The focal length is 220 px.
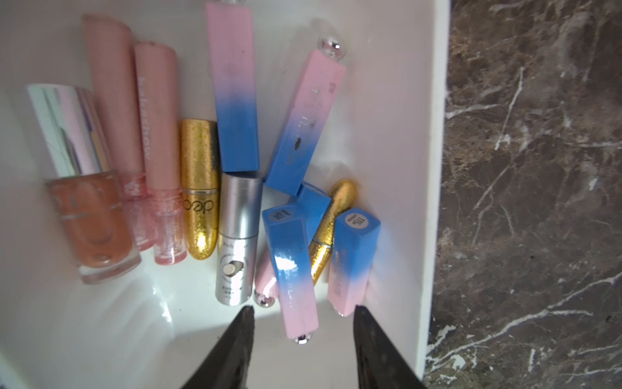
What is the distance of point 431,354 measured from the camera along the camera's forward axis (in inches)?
8.80

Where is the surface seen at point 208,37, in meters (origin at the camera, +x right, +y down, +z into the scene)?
(-0.042, -0.065, 0.096)

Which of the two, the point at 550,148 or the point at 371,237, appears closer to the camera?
the point at 371,237

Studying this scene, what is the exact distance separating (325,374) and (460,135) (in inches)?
7.48

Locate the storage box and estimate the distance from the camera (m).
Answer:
(434, 135), 0.081 m

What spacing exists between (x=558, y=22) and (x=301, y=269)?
0.782 feet

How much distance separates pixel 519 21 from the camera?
148mm

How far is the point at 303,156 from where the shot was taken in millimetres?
118

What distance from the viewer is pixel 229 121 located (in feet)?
0.348

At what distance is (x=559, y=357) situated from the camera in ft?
0.913

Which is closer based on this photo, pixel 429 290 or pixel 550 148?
pixel 429 290

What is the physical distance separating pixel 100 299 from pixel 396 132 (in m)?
0.161

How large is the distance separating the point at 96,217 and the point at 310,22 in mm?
134

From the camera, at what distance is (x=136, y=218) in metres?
0.114

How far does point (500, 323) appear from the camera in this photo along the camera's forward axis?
0.234 m

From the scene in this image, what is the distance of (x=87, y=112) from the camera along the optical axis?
0.294 ft

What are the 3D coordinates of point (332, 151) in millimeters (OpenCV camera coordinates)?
(18, -26, 141)
